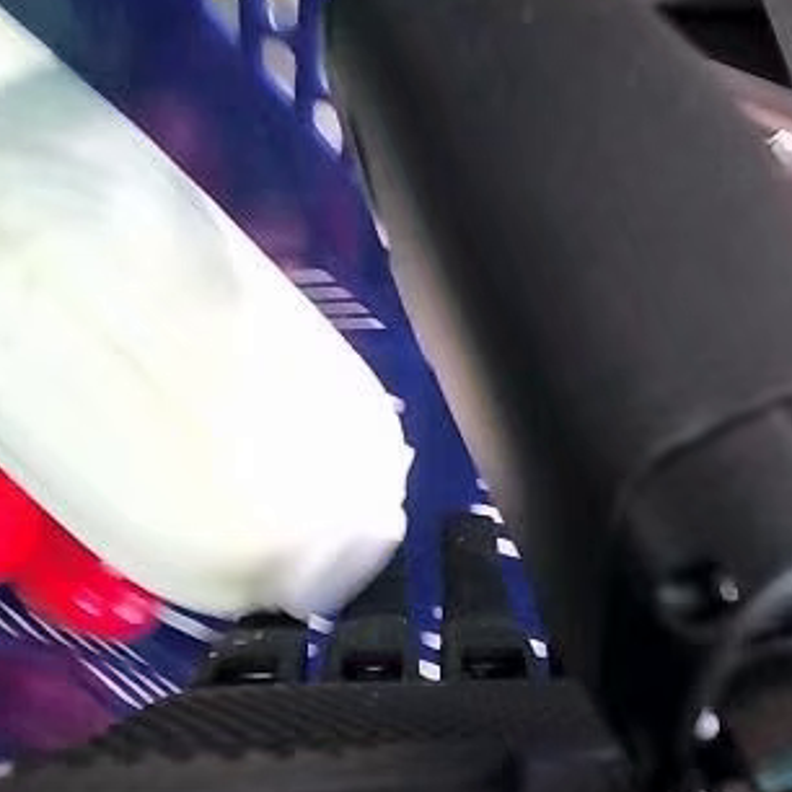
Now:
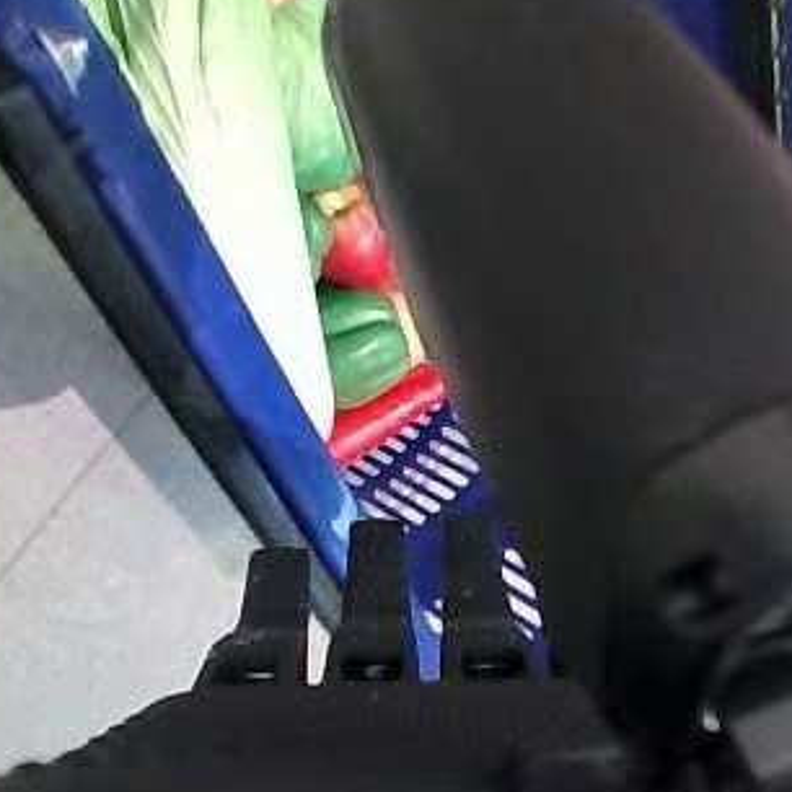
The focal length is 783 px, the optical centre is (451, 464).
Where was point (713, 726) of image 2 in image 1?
on the gripper
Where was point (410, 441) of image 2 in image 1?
hidden
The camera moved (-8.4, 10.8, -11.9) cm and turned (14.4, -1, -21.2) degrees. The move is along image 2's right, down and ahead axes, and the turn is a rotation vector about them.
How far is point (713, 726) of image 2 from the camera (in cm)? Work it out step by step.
Same point in image 1: it moves with the camera, so can't triangulate
Depth ≈ 5.8 cm
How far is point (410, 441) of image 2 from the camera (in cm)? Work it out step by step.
Same point in image 1: hidden, so can't triangulate
Depth ≈ 53.2 cm
